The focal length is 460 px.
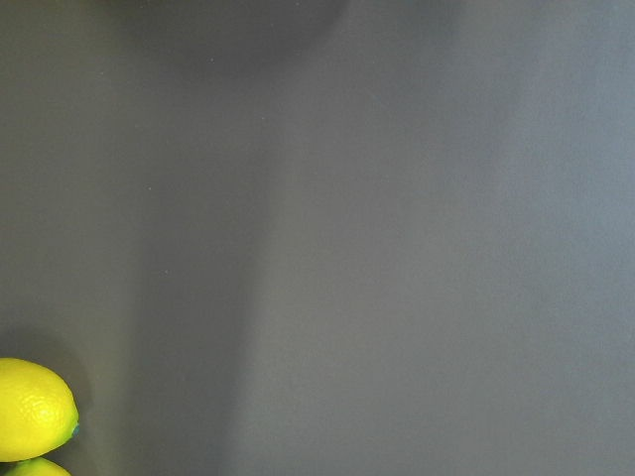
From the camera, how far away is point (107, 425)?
357mm

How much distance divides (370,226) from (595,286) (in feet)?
0.584

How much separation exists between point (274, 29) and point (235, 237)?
0.158m

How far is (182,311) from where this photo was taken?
0.352m

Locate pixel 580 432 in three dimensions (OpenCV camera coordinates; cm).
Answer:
(20.4, 15.3, 35.6)

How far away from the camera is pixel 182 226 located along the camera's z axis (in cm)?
34.9

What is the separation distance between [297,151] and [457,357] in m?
0.200

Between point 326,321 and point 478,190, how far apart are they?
0.152m

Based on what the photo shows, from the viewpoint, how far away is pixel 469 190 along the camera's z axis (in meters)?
0.346

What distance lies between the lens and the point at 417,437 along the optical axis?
14.04 inches

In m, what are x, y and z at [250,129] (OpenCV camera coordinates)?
(-0.051, -0.081, 0.345)

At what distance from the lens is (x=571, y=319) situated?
0.351 meters

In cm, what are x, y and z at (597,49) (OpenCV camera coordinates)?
(20.7, -14.0, 34.0)

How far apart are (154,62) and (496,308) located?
31.9 centimetres

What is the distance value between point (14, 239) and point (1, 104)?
10.3 cm

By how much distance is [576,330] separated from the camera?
35.1cm

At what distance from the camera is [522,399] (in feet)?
1.163

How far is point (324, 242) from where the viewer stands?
0.349 m
